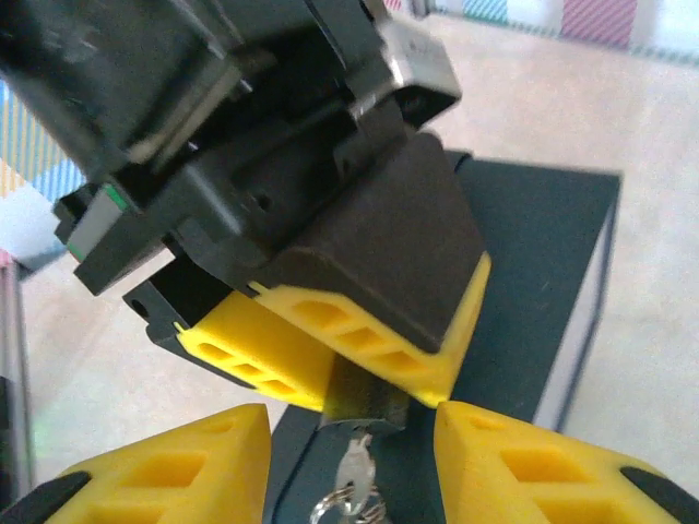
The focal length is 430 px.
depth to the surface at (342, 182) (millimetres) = 87
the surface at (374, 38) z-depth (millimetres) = 79
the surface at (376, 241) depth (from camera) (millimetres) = 79
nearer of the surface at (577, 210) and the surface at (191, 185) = surface at (191, 185)
